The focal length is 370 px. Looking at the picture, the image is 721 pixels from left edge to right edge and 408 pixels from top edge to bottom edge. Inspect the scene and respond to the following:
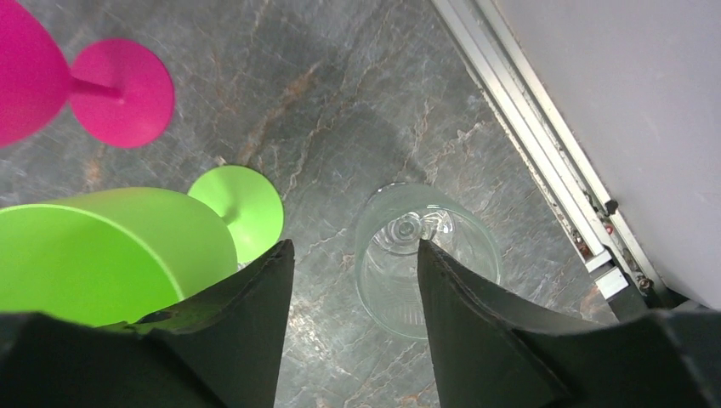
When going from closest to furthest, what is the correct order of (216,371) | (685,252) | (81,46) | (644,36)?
(216,371), (644,36), (81,46), (685,252)

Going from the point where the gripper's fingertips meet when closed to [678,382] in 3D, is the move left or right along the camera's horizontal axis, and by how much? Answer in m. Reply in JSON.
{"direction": "right", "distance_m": 0.030}

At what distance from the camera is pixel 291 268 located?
14.6 centimetres

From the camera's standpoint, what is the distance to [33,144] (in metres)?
0.266

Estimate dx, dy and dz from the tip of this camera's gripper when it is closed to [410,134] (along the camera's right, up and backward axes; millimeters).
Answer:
(38, 68, -117)

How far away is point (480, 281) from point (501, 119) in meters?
0.199

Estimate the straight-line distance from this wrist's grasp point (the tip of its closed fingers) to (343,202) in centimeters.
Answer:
12.8

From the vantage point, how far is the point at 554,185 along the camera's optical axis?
0.285m

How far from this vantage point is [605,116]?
255mm

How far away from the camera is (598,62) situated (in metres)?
0.226

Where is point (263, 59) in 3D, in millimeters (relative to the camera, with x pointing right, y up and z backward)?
(-66, 103, -256)

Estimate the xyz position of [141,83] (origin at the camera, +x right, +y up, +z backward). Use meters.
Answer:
(-0.153, 0.086, -0.257)

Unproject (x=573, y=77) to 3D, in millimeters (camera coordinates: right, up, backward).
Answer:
(152, 90, -258)

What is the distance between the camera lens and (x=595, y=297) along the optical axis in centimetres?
29.1

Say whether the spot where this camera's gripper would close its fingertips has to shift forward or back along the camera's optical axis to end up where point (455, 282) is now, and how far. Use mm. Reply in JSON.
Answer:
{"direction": "back", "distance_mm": 52}

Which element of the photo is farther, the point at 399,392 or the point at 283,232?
the point at 399,392

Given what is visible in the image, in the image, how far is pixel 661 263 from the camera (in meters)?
0.321

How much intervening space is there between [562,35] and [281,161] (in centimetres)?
20.8

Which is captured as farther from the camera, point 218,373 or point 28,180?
point 28,180

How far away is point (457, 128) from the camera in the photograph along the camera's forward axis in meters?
0.266

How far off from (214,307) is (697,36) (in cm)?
22.1

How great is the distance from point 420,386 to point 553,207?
181 millimetres

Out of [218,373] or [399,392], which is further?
[399,392]

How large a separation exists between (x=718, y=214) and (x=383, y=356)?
0.244 meters

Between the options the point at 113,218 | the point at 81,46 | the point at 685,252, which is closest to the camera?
the point at 113,218

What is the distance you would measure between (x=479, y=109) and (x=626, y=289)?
7.96 inches

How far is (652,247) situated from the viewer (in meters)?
0.319
